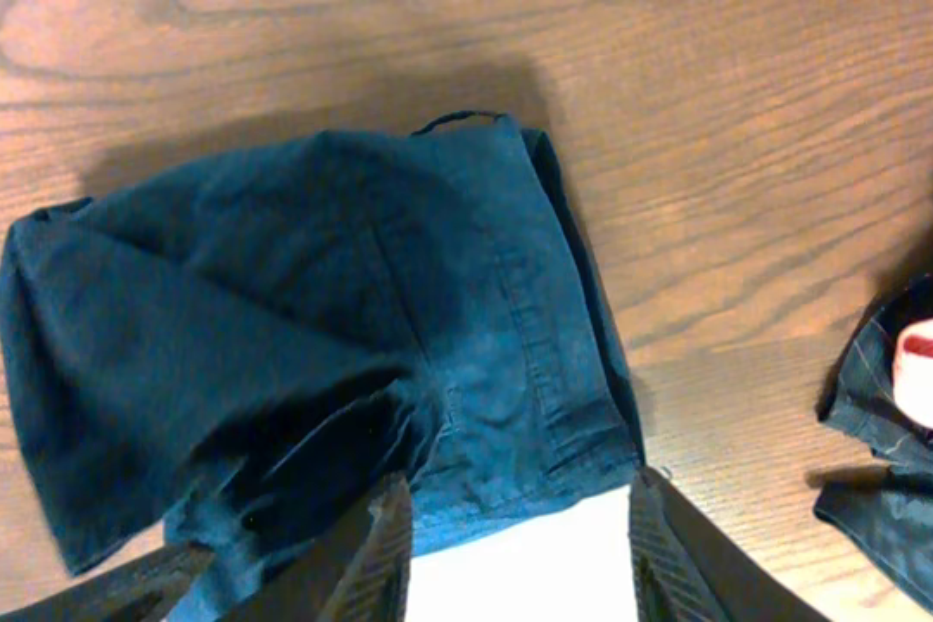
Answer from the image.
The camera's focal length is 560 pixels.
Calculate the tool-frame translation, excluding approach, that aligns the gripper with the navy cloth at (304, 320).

left by 11.0 cm / down by 5.5 cm

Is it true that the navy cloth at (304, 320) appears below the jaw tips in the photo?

no

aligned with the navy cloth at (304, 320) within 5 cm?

no

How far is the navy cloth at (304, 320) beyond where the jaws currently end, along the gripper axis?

approx. 18.8 cm

